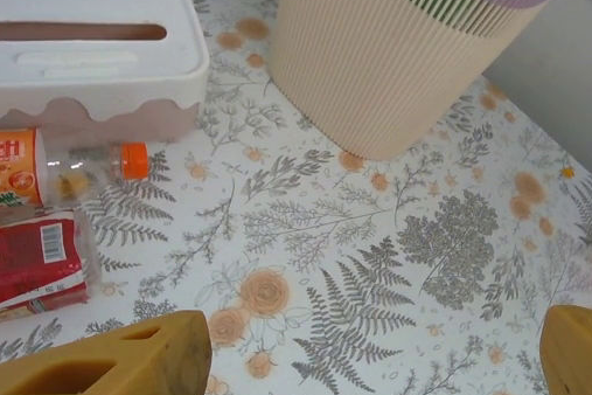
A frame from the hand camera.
Would the orange cap at (133, 151) survive a crop that discards everything to the left of the gripper? Return JSON.
Answer:
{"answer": "no"}
Would the tissue box at (103, 54) be on the left or right hand side of a person facing the camera head-on? Return JSON.
Answer:
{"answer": "right"}
